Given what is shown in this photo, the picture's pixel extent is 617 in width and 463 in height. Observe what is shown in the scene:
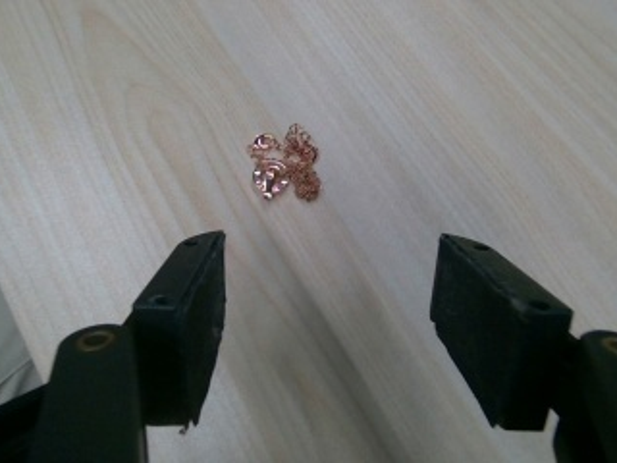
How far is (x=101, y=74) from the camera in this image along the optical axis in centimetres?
14.8

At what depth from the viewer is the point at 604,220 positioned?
145 millimetres

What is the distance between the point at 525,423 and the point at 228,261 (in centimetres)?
9.2

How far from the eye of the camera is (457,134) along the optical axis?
149mm

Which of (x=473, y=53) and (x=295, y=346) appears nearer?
(x=295, y=346)

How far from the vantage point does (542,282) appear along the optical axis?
139mm

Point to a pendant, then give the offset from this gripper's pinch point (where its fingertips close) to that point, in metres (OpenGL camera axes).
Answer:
[286, 166], offset (-0.011, 0.029, -0.031)

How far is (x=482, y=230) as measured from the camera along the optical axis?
0.466ft

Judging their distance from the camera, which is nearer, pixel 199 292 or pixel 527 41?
pixel 199 292

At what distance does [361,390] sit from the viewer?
129 mm

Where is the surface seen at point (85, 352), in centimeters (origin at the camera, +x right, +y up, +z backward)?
(-3.4, -1.8, -6.2)

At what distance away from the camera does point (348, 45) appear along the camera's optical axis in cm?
15.5

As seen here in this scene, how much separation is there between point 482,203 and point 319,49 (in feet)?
0.26

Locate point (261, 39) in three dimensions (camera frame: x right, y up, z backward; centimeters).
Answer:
(-1.8, 7.1, -15.4)

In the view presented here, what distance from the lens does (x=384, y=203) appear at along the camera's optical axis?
5.61 inches

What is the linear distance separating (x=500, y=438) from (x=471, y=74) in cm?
12.3

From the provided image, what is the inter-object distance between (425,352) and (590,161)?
8.9 cm
